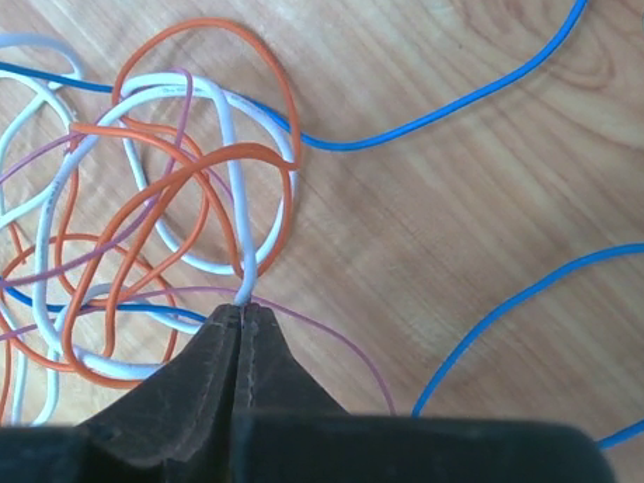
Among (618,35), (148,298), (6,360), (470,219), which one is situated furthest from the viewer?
(6,360)

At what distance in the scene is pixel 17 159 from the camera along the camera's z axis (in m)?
0.191

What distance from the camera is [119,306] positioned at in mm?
179

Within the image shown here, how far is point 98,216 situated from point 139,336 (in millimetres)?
42

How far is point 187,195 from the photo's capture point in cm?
17.2

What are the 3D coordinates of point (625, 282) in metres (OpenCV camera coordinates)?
(0.069, 0.010, 0.145)

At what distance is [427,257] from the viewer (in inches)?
6.19

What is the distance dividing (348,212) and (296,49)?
43 mm

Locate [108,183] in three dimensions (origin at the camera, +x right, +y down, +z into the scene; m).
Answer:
(-0.067, -0.018, 0.182)

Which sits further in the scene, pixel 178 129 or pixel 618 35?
pixel 178 129

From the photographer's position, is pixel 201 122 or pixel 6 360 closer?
pixel 201 122

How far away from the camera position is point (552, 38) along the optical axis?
0.437ft

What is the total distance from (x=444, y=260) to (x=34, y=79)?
0.131 meters

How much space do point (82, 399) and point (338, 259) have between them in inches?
4.77

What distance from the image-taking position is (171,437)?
2.76 inches

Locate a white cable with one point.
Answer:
(251, 256)

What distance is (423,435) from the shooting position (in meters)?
0.034

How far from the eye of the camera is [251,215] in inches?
6.67
